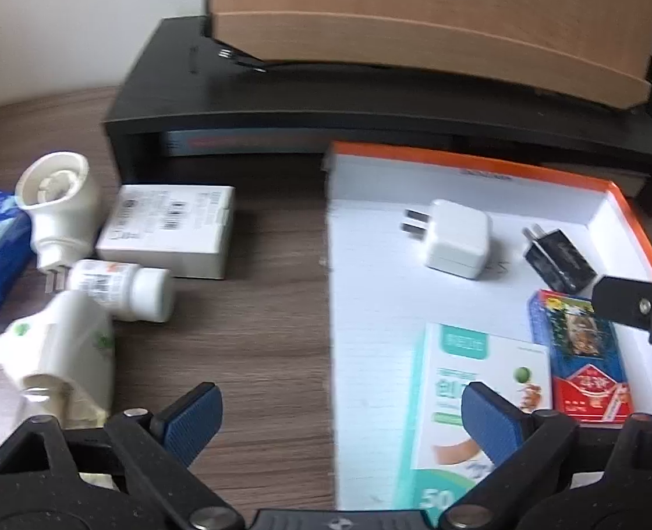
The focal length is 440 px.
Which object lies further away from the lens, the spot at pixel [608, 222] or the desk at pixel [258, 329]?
the spot at pixel [608, 222]
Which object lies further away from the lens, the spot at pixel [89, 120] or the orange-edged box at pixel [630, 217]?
the spot at pixel [89, 120]
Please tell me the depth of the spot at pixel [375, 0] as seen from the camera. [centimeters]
26.1 cm
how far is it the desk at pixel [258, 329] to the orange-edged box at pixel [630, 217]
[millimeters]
276 mm
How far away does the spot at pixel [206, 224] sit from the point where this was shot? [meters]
0.248 m
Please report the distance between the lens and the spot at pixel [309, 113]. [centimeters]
24.8 cm
